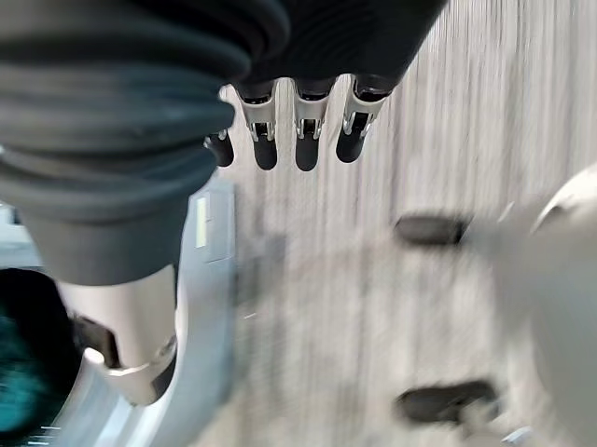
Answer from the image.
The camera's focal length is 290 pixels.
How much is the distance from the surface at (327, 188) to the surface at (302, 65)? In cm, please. 53.7 centimeters.
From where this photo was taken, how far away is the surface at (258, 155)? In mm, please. 184 millimeters.
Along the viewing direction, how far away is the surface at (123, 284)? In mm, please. 64 millimeters.
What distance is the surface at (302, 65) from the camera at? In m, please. 0.086 meters.
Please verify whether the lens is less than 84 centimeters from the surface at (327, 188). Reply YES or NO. YES.
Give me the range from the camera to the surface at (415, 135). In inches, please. 22.4 inches.
